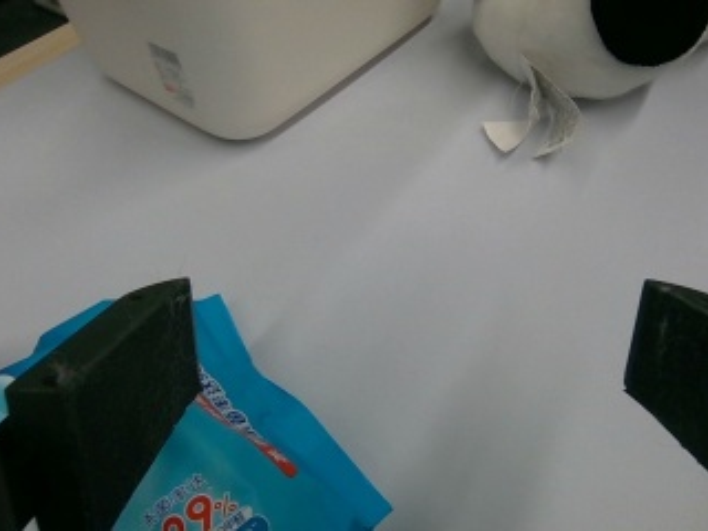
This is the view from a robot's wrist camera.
Q: I'm trying to figure out if the white tag @ (529, 118) or the white plastic bin @ (233, 54) is closer to the camera. Which?
A: the white plastic bin
Q: depth from camera for the point at (175, 368)
Answer in mm.
A: 88 mm
Q: what is distance of the point at (74, 273) to the camera
Answer in mm.
A: 248 mm
Q: Let me check the distance from the white tag @ (529, 118) to the white plastic bin @ (233, 54). Answer in mm.
A: 187 mm
Q: How far away does the point at (332, 282) sit from the point where this was shot? Answer in mm.
A: 241 mm
